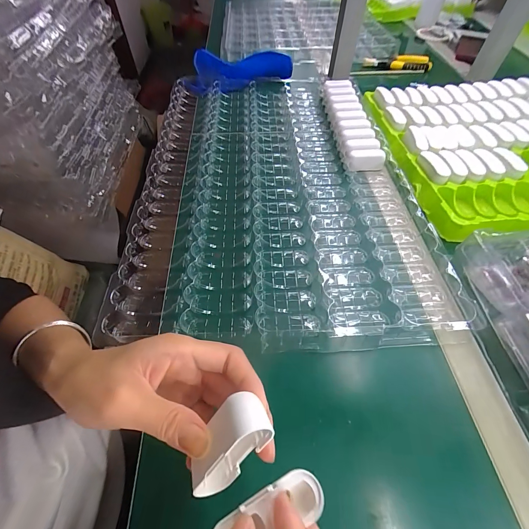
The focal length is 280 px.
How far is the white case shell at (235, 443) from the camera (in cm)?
15.5
